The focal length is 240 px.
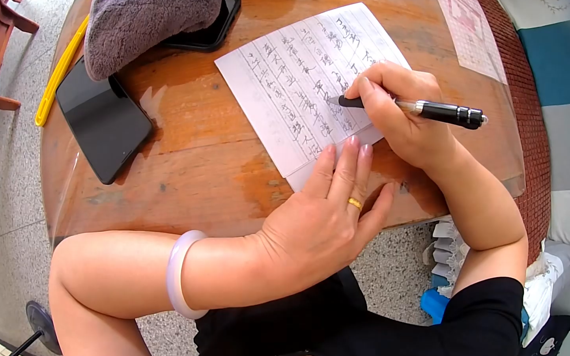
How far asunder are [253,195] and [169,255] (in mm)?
94

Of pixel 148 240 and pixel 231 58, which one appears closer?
pixel 148 240

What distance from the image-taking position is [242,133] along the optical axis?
216 mm

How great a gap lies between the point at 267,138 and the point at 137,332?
22.9 cm

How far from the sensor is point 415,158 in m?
0.175

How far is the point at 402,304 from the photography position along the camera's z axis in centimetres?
97.6

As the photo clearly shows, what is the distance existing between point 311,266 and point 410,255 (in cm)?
102.6

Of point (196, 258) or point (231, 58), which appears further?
point (231, 58)

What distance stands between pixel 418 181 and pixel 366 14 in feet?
0.666

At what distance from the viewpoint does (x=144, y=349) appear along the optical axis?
15.3cm

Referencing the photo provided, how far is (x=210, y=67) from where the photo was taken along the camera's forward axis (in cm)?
21.2

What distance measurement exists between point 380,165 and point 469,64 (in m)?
0.233

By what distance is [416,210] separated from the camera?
0.235 m

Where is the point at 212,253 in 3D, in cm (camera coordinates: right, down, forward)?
(-5.2, 5.3, 15.9)

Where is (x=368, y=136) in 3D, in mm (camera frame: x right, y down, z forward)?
(82, -41, 227)

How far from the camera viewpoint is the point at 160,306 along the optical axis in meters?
0.153

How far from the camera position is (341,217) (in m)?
0.180

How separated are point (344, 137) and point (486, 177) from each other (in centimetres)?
16.5

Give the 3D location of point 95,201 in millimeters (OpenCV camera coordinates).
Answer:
(-200, 21, 196)

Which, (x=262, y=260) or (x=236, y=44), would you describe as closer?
(x=262, y=260)

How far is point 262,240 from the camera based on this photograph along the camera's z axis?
172 millimetres
